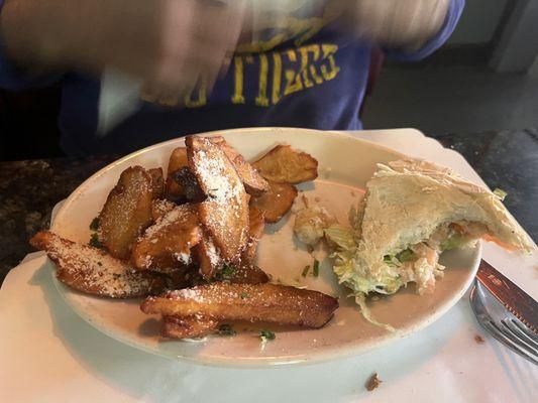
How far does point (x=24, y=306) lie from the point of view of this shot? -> 51.6 centimetres
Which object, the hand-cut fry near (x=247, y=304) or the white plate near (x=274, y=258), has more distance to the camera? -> The white plate
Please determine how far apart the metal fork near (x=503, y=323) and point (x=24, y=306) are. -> 29.3 centimetres
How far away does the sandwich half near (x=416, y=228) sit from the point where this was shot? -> 52.4 centimetres
